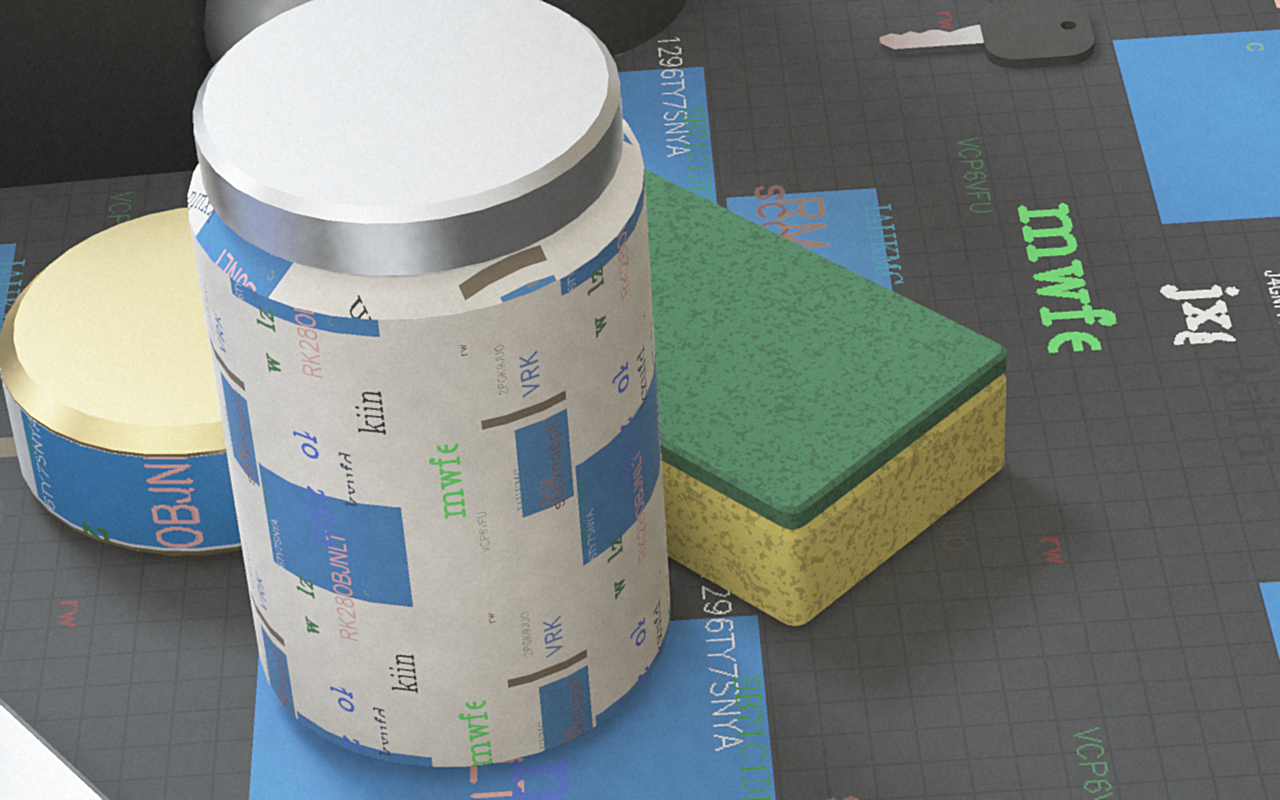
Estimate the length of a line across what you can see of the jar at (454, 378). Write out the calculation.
Real size: about 8.1 cm
Edge pixels: (217, 393), (655, 367)
Size in pixels = sqrt((655 - 217)^2 + (393 - 367)^2) = 439 px
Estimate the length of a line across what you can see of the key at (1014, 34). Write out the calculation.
Real size: about 5.0 cm
Edge pixels: (888, 34), (1092, 34)
Size in pixels = 1092 - 888 = 204 px
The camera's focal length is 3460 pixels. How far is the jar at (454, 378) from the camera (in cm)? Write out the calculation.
Depth = focal length * real size / size in pixels = 3460 * 8.1 / 439 = 63.8 cm
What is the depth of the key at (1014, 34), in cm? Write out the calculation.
Depth = focal length * real size / size in pixels = 3460 * 5.0 / 204 = 84.8 cm
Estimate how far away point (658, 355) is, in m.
0.715
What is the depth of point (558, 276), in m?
0.602
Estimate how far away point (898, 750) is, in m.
0.668
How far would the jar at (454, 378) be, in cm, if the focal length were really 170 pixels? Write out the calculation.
Depth = focal length * real size / size in pixels = 170 * 8.1 / 439 = 3.1 cm
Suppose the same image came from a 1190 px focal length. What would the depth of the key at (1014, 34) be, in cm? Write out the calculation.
Depth = focal length * real size / size in pixels = 1190 * 5.0 / 204 = 29.2 cm
